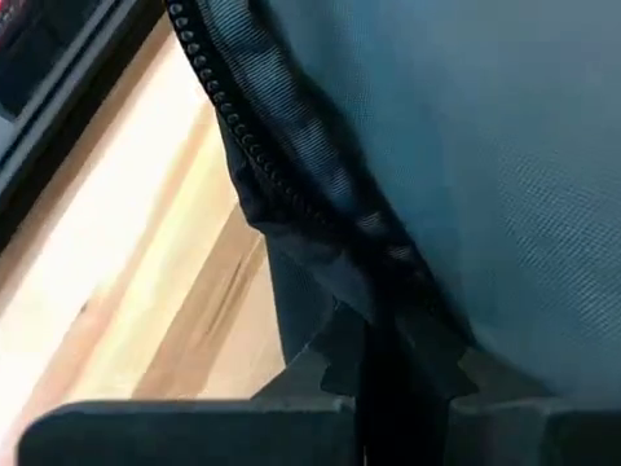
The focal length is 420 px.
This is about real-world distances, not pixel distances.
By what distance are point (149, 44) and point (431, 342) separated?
0.828 feet

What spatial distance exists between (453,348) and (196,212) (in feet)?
0.55

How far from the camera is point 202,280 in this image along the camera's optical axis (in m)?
0.20

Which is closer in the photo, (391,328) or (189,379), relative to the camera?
(391,328)

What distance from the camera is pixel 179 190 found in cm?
21.9

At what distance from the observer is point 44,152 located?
0.24 meters

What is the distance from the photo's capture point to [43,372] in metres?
0.20

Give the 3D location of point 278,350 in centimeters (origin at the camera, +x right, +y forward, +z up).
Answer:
(-1.4, 18.6, -5.2)

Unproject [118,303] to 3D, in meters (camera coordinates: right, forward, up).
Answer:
(-0.092, 0.206, -0.034)

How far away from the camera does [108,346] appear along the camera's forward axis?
0.20 metres

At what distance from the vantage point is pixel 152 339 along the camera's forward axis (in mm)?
198

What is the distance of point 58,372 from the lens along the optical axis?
20.2cm

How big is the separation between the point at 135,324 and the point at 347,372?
0.16 metres

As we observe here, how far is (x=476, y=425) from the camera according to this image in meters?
0.05
